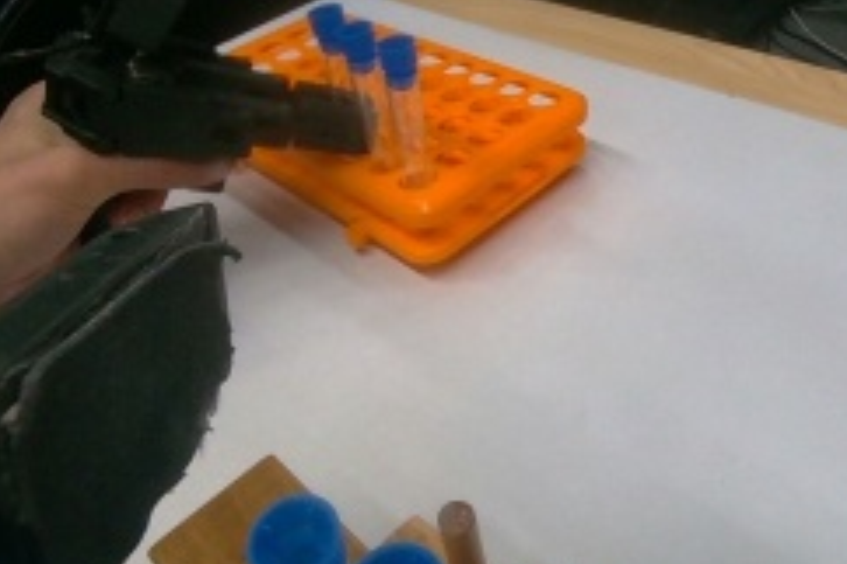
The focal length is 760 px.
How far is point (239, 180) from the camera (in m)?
0.463
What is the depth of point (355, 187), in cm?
36.9
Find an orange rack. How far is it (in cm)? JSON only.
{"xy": [505, 117], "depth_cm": 39.6}
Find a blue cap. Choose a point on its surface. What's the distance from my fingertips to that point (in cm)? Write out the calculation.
Where the fingertips would meet: at (573, 235), depth ≈ 11.2 cm
Blue cap: at (295, 541), depth ≈ 13.3 cm
Forward = object depth - fingertip depth = 13.3 - 11.2 = 2.1 cm
Right of the fingertips ≈ -4.7 cm
Down from the fingertips ≈ 5.5 cm
Distance = √(forward² + right² + down²) = √(2.1² + (-4.7)² + 5.5²) = 7.5 cm
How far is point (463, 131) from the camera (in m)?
0.386
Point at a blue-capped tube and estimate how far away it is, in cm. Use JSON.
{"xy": [397, 43], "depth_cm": 31.3}
